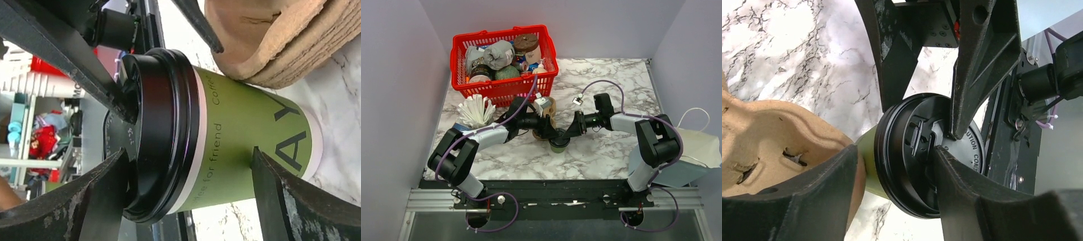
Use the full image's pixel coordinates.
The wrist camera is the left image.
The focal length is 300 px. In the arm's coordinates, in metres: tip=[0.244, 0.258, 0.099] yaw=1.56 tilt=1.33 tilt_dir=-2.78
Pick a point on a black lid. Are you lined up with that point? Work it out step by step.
Black lid: pixel (162, 134)
Spot straight below the gripper: (309, 167)
Error right in the image ≈ 0.014 m (as if seen from straight overhead; perspective puts the point's pixel left of the landing spot)
Error up in the image ≈ 0.008 m
Image right, in the arm's axes = (cos(yaw), sin(yaw)) = (cos(1.56), sin(1.56)) = (0.011, 1.000)
Image up, in the arm's axes = (-sin(yaw), cos(yaw)) = (-1.000, 0.011)
Move = error right * image right + error up * image up = 0.014 * (0.011, 1.000) + 0.008 * (-1.000, 0.011) = (-0.008, 0.014) m
Goal = tip + move = (0.244, 0.258) + (-0.008, 0.014) = (0.236, 0.272) m
Length of the move = sqrt((-0.008)^2 + 0.014^2) = 0.016 m
Lined up (within 0.02 m)? 0.016 < 0.02, so yes
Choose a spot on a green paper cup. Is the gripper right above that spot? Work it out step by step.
Green paper cup: pixel (251, 128)
Spot straight below the gripper: (309, 167)
Error right in the image ≈ 0.018 m (as if seen from straight overhead; perspective puts the point's pixel left of the landing spot)
Error up in the image ≈ 0.015 m
Image right, in the arm's axes = (cos(yaw), sin(yaw)) = (cos(1.56), sin(1.56)) = (0.011, 1.000)
Image up, in the arm's axes = (-sin(yaw), cos(yaw)) = (-1.000, 0.011)
Move = error right * image right + error up * image up = 0.018 * (0.011, 1.000) + 0.015 * (-1.000, 0.011) = (-0.015, 0.018) m
Goal = tip + move = (0.244, 0.258) + (-0.015, 0.018) = (0.229, 0.276) m
Length of the move = sqrt((-0.015)^2 + 0.018^2) = 0.023 m
Lined up (within 0.02 m)? 0.023 >= 0.02, so no
